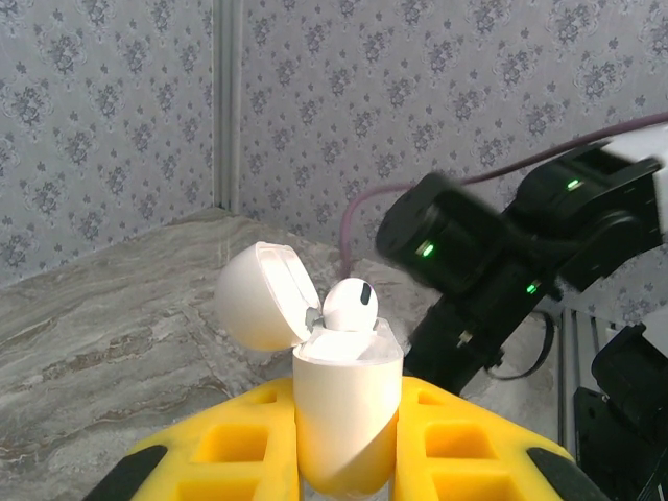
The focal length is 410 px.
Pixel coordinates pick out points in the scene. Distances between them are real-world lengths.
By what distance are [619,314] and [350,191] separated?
0.515 m

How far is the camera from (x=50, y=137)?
1.897ft

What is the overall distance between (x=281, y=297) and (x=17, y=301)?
2.042ft

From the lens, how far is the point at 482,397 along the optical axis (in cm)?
49.2

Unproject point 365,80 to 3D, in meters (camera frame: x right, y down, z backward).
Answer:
(0.047, -0.302, -0.724)

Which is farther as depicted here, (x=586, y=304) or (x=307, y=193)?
(x=307, y=193)

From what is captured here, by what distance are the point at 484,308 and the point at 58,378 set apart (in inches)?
17.22

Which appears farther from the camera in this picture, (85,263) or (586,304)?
(586,304)

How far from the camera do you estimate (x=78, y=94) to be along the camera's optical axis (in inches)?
23.45

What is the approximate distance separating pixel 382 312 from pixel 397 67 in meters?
0.413

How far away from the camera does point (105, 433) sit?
38.4 cm

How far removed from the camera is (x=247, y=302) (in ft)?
0.241

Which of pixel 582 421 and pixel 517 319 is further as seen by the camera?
pixel 582 421

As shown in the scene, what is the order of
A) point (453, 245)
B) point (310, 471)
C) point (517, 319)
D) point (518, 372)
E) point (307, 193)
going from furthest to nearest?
point (307, 193)
point (518, 372)
point (517, 319)
point (453, 245)
point (310, 471)

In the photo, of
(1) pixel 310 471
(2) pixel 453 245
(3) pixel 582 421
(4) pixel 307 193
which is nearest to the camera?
(1) pixel 310 471

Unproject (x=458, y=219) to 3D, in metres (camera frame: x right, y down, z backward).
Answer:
(0.077, -0.020, -0.263)

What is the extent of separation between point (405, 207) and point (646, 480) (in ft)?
1.194

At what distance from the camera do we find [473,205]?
0.258m

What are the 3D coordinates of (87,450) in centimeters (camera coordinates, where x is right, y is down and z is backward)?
(-22.8, 18.0, -36.7)

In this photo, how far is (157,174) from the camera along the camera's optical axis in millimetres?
768

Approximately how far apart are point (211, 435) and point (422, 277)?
222mm

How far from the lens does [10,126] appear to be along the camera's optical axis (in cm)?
53.1

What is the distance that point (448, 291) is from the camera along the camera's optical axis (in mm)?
280
